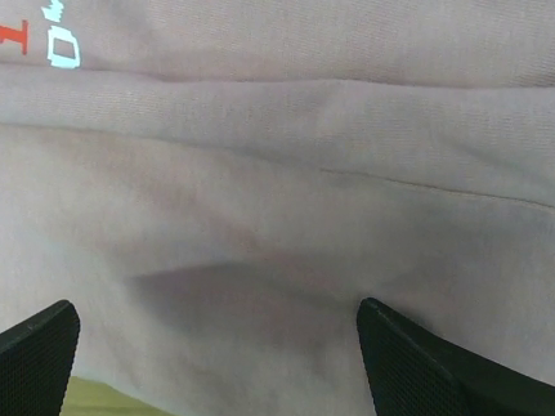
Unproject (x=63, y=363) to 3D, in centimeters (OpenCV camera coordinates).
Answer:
(-5.9, 4.3, 13.1)

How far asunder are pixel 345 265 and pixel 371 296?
1.2 cm

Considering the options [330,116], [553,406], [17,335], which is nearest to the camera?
[553,406]

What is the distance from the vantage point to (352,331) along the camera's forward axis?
15.3 cm

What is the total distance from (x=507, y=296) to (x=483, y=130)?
45mm

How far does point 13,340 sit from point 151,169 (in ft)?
0.23

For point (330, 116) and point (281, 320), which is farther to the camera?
point (281, 320)

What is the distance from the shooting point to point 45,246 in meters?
0.17

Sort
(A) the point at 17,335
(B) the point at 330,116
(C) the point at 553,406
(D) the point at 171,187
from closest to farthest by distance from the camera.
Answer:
(C) the point at 553,406
(A) the point at 17,335
(B) the point at 330,116
(D) the point at 171,187

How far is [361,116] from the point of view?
0.13 m

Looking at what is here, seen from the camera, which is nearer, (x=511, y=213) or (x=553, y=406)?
(x=553, y=406)

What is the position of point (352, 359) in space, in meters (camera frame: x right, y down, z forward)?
(0.023, 0.047, 0.155)

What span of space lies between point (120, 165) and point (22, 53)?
0.160ft

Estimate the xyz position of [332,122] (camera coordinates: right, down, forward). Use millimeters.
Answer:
(14, -22, 133)

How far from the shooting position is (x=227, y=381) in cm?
16.7

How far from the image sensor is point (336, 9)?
131mm

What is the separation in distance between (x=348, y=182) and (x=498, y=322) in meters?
0.06

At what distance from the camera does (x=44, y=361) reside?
11.8 centimetres

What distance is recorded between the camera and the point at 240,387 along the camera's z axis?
166 millimetres

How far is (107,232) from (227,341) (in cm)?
5.4

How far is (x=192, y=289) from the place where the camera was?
0.16m

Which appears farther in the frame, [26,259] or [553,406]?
[26,259]

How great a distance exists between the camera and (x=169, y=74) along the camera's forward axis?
0.486 ft
